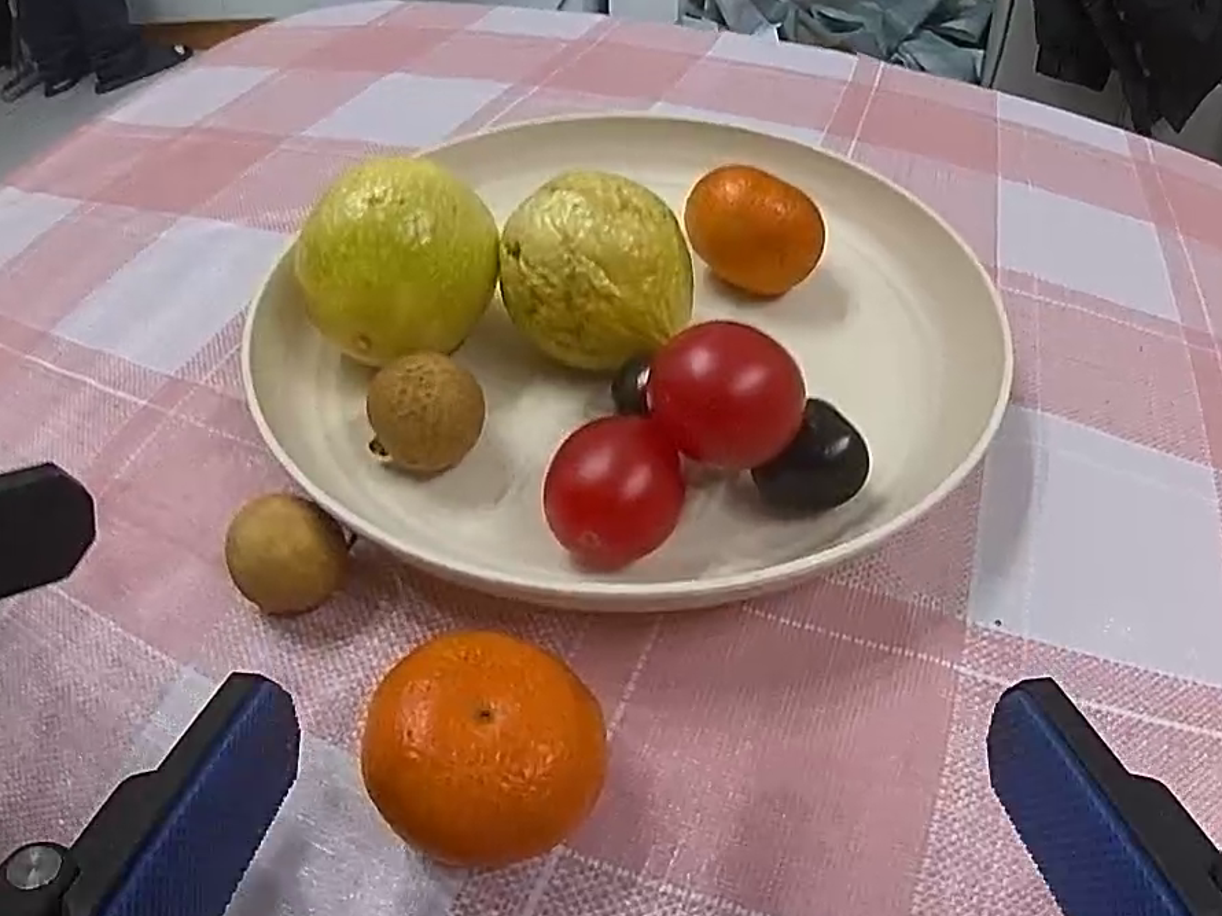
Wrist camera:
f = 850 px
The real width of the red tomato at (722, 382) is roughly 1.1 inches.
In reality, the small brown fruit at (424, 401) is 1.0 inches wide.
The real-world distance between the small brown fruit at (424, 401) and the cream plate at (897, 333) is approximately 5.2 inches.
Comparing the red tomato at (722, 382) with the cream plate at (897, 333), the object at greater depth is the cream plate.
